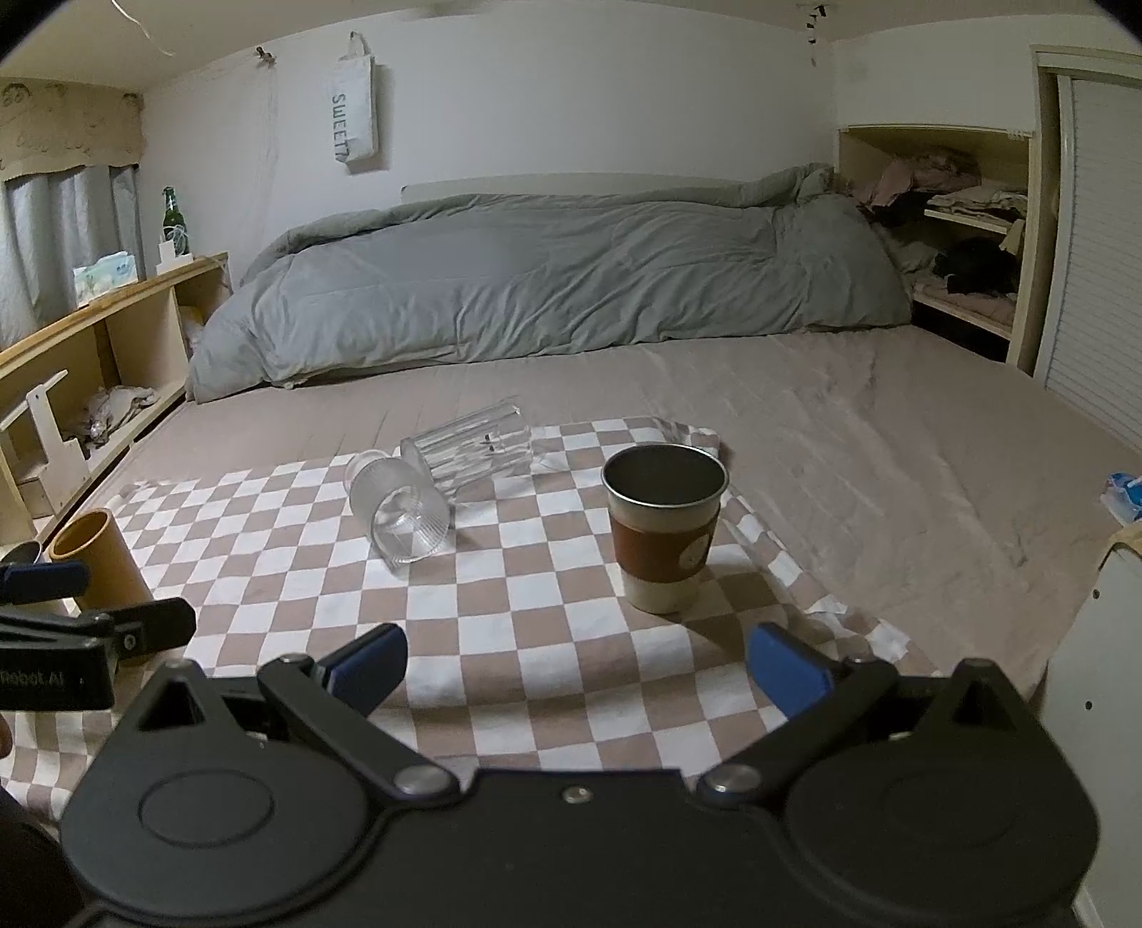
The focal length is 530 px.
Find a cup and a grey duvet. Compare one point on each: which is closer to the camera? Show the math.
Cup: at (664, 491), depth ≈ 34.3 cm
Grey duvet: at (482, 275), depth ≈ 110.1 cm
Comparison: 34.3 < 110.1
Closer to the camera: cup
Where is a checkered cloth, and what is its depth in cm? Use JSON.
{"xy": [533, 665], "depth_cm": 34.2}
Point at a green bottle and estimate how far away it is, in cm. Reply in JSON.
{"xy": [172, 220], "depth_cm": 102.7}
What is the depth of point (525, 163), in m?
1.266
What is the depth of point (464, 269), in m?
1.101
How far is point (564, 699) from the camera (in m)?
0.340
